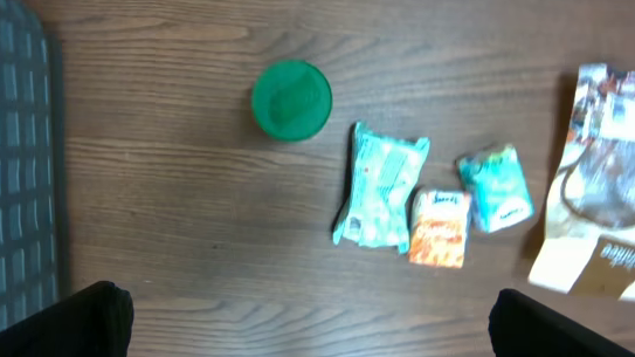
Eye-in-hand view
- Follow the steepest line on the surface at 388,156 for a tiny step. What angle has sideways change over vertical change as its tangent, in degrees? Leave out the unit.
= 72
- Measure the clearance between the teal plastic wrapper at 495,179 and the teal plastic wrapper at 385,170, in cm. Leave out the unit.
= 4
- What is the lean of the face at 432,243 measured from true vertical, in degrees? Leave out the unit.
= 86
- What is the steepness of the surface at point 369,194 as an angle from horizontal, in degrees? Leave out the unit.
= 12
